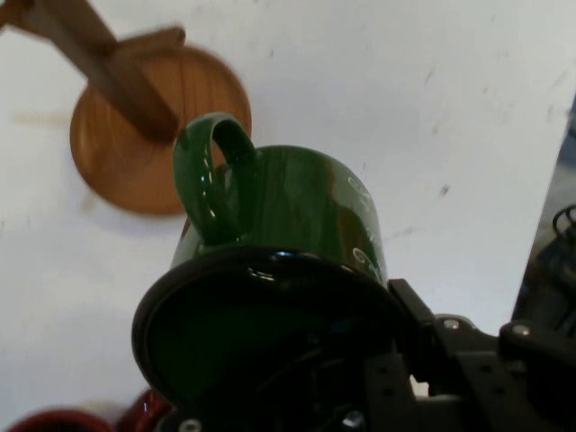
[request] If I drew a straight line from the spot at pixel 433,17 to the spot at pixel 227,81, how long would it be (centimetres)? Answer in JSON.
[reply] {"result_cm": 18.1}
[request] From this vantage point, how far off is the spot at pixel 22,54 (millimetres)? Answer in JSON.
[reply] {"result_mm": 508}
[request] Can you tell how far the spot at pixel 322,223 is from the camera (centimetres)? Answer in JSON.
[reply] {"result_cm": 15.5}
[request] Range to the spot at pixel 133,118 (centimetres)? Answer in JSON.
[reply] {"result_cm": 41.0}
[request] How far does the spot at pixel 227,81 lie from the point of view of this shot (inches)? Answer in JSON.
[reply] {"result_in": 18.0}
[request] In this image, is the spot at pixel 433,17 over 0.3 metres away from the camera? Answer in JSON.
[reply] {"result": true}
